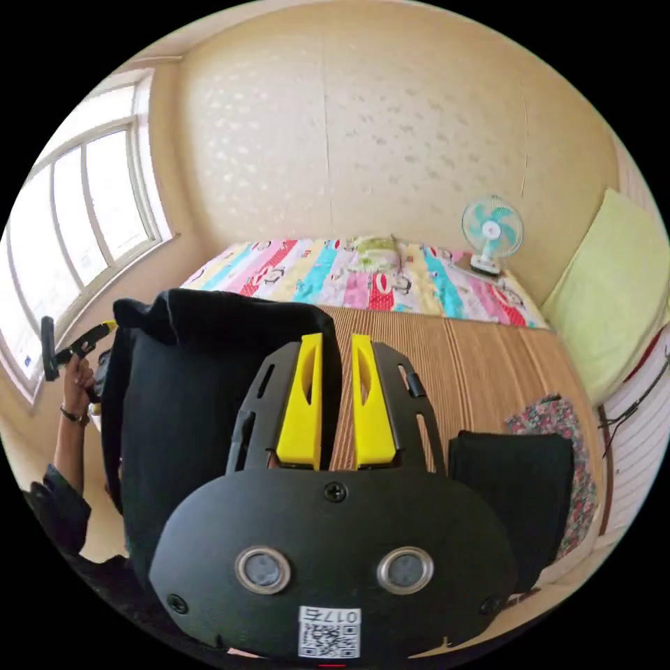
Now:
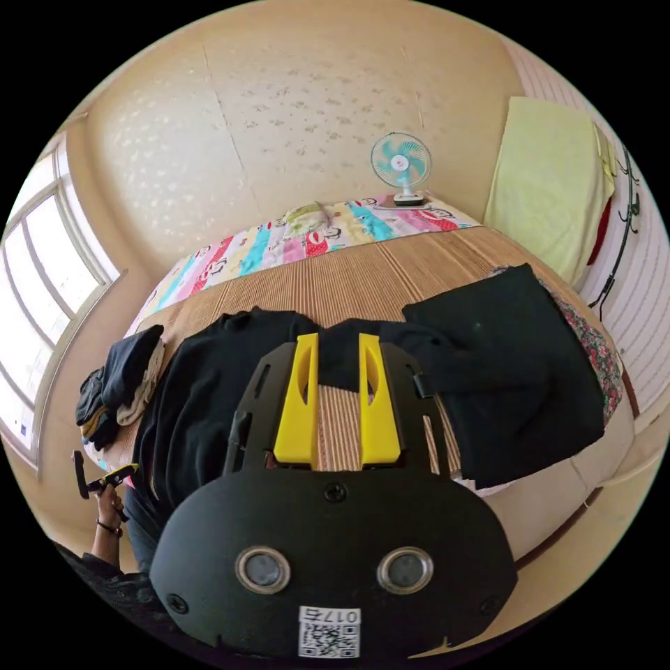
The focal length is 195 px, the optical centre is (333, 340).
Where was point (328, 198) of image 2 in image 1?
[404, 234]
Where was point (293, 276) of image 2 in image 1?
[351, 327]
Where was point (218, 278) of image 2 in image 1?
[271, 292]
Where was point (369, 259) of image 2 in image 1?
[433, 341]
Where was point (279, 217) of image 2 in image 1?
[350, 238]
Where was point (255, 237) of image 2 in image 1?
[320, 254]
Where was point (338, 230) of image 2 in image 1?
[408, 283]
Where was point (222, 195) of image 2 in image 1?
[298, 196]
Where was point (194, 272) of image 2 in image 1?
[247, 268]
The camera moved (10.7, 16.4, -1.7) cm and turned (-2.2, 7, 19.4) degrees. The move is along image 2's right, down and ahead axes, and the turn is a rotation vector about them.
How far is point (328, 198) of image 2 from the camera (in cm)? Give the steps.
Same point in image 1: (404, 234)
Lens distortion: too large to triangulate
Depth by eye ≈ 115.3 cm
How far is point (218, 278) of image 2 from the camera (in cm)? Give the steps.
Same point in image 1: (271, 292)
Lens distortion: too large to triangulate
Depth by eye ≈ 80.9 cm
